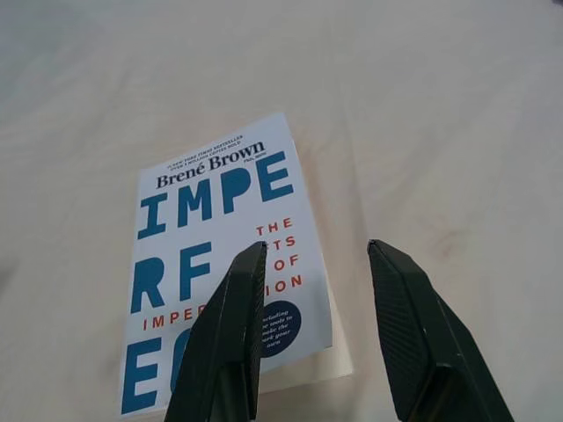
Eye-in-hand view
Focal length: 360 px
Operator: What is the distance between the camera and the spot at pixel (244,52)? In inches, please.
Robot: 15.5 inches
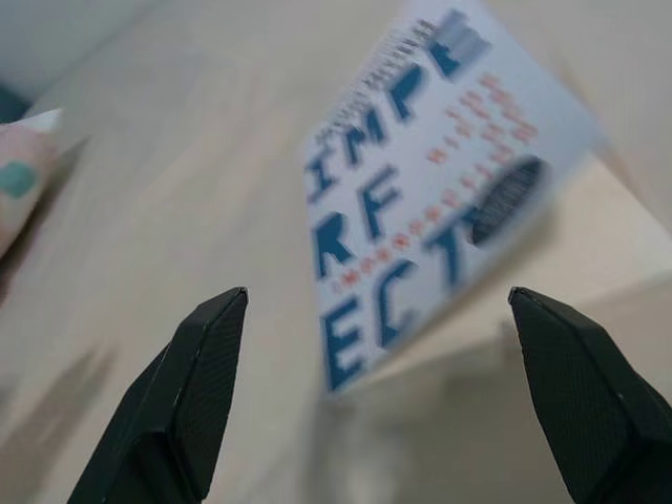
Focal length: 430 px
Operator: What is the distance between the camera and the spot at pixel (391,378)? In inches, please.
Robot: 5.9 inches
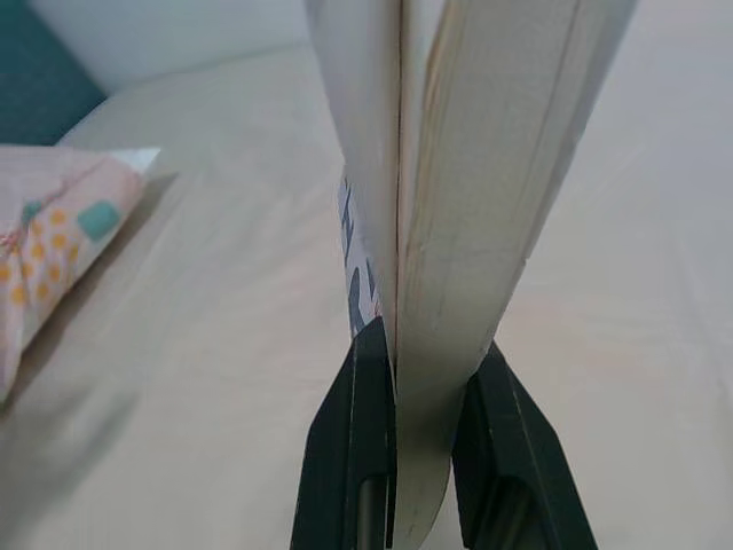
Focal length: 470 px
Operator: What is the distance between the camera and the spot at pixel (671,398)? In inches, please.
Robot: 9.9 inches
